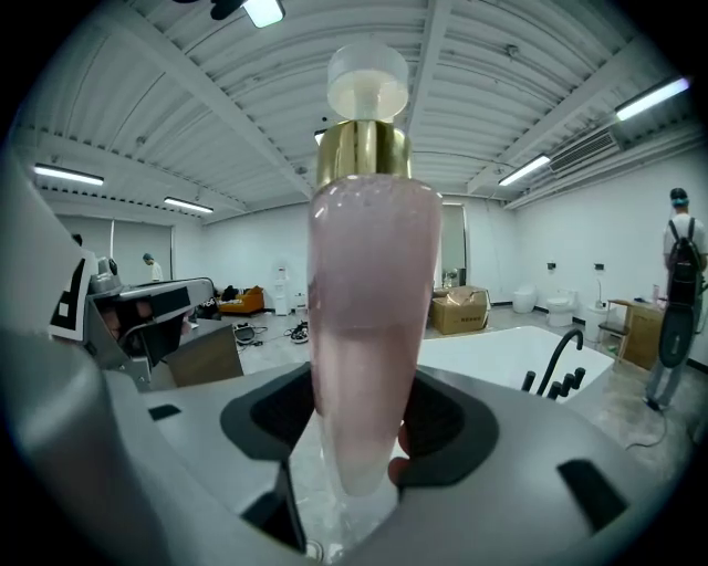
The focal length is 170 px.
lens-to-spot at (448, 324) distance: 236 cm
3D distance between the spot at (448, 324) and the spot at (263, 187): 451 cm
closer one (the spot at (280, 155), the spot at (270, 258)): the spot at (280, 155)
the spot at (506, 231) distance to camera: 347 cm
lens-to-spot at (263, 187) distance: 310 cm
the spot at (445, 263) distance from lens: 393 cm
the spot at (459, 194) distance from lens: 330 cm
